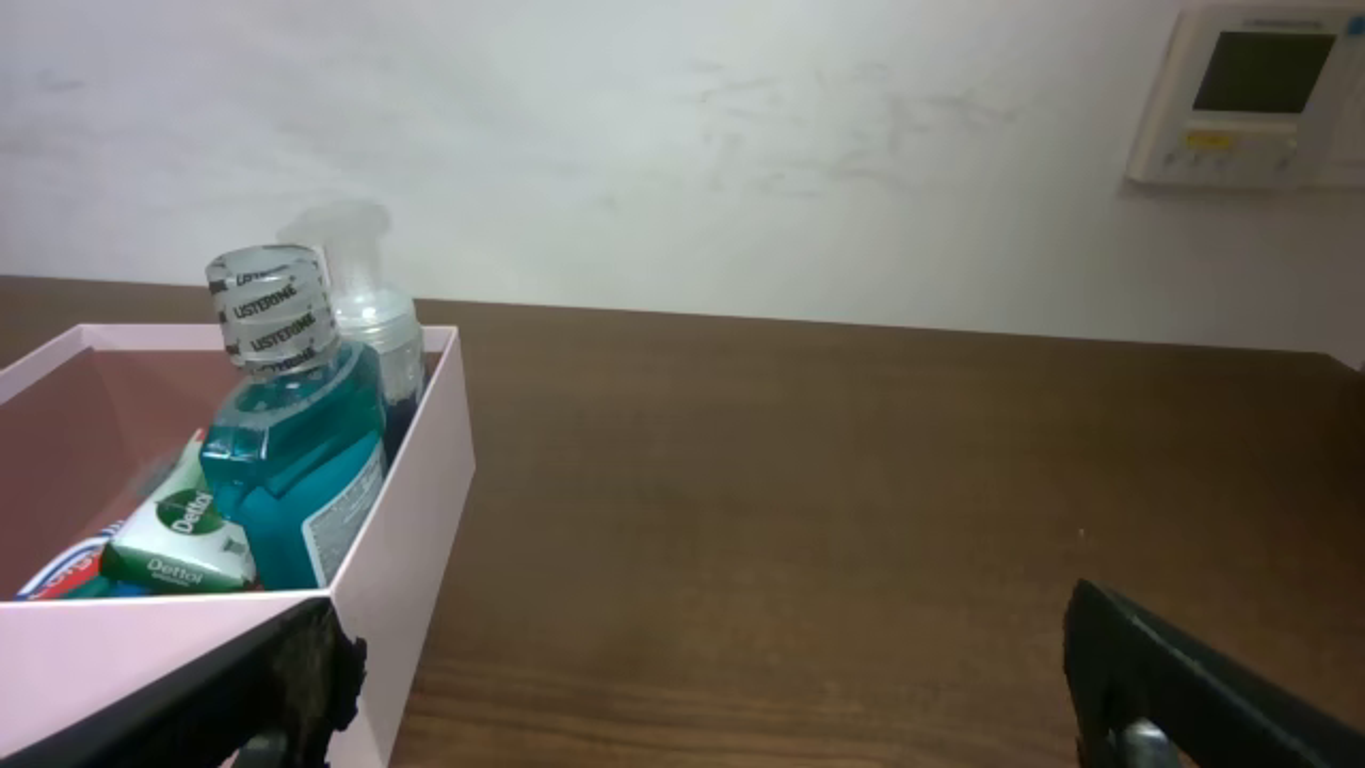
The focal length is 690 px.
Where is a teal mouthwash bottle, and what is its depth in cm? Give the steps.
Location: (291, 457)
Opposite edges: (216, 417), (384, 417)
Apparent size = 384 − 216 = 168 px
Real size ≈ 5.6 cm
Distance = focal length × real size / apparent size = 690 × 5.6 / 168 = 23.0 cm
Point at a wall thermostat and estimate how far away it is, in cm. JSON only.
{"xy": [1259, 77], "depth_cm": 50.5}
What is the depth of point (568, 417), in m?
0.464
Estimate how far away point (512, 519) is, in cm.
37.3
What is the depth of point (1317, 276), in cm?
58.5
